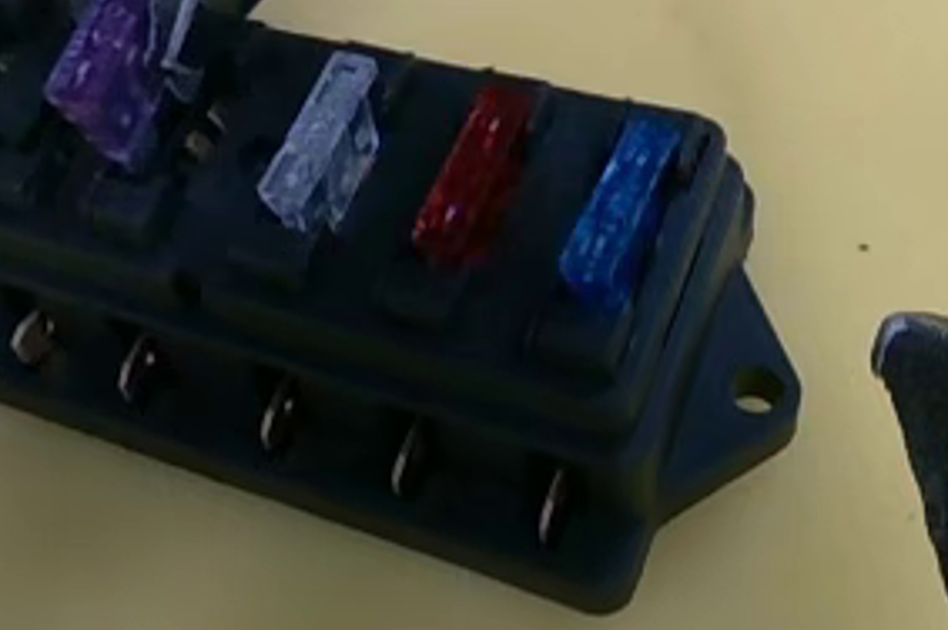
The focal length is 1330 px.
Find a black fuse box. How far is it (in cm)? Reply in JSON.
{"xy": [504, 430], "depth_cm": 12.7}
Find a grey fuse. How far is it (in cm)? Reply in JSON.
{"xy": [333, 139], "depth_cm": 13.2}
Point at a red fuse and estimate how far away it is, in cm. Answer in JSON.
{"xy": [477, 185], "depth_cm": 13.0}
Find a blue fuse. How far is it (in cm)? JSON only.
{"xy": [618, 229], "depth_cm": 12.5}
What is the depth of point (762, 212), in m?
0.164
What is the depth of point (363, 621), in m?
0.142
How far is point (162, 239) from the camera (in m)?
0.136
